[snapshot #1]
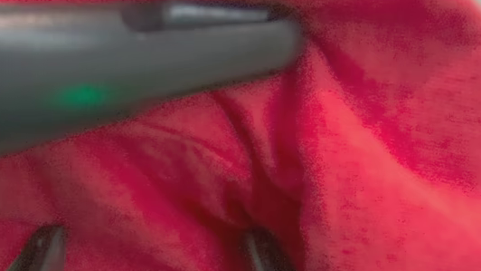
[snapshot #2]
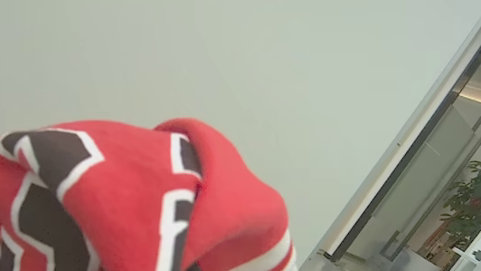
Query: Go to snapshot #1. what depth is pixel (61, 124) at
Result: about 7.7cm
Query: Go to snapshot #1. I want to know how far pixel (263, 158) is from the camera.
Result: about 9.9cm
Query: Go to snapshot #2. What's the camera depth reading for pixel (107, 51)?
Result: about 61.1cm
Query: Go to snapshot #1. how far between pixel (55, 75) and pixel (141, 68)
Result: about 1.6cm
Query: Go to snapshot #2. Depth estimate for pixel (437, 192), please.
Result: about 423.9cm
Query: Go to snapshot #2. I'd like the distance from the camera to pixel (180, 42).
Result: about 67.5cm
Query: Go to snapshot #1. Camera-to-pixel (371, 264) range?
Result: about 8.1cm
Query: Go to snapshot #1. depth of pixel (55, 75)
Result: about 7.3cm
